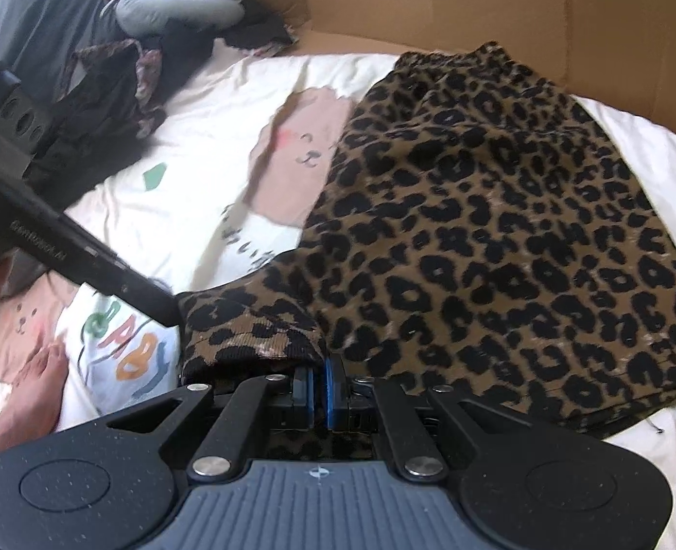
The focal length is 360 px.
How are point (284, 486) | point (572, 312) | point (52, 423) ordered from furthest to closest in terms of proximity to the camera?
1. point (52, 423)
2. point (572, 312)
3. point (284, 486)

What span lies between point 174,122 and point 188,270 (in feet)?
0.957

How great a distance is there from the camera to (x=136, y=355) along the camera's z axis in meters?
0.256

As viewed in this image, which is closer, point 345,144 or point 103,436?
point 103,436

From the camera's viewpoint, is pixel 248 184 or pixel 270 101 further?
pixel 270 101

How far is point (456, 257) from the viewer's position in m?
0.220

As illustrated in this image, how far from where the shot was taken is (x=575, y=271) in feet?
0.670

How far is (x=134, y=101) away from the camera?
0.426m

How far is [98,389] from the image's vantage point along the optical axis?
0.238 meters

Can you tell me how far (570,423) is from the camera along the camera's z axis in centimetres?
15.2

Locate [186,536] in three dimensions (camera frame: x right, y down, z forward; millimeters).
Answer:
(-21, 37, 38)

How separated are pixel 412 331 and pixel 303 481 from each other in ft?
0.534

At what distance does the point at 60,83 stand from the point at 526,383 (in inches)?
33.93

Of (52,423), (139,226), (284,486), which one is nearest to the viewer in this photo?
(284,486)

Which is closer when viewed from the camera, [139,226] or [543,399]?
[543,399]

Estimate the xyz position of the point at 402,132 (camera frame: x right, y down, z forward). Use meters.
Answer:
(0.054, -0.116, 0.276)

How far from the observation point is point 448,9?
38.0 cm

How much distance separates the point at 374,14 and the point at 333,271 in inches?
19.69

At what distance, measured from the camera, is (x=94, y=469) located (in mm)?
46

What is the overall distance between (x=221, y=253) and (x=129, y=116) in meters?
0.321

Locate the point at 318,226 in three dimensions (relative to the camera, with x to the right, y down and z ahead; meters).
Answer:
(-0.014, -0.036, 0.261)

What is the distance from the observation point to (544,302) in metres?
0.200

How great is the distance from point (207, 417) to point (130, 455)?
1.14 inches
